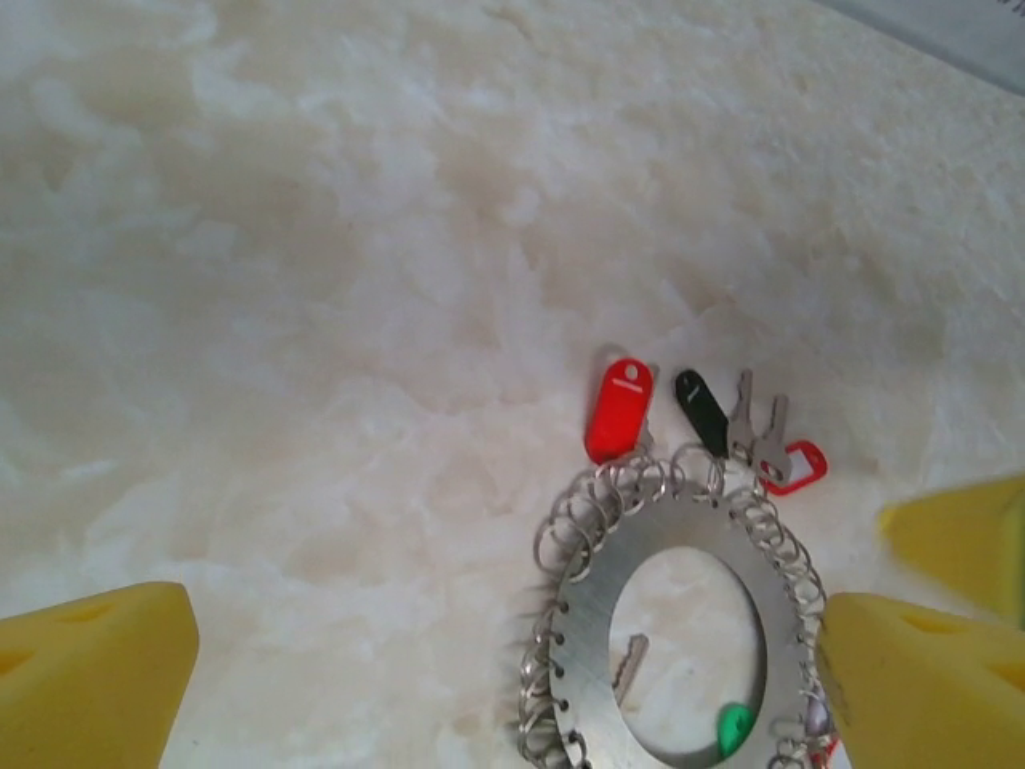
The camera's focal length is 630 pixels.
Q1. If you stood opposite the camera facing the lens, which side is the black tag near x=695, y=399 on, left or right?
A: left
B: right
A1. A: left

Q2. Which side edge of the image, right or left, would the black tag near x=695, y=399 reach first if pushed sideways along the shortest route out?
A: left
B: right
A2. B: right

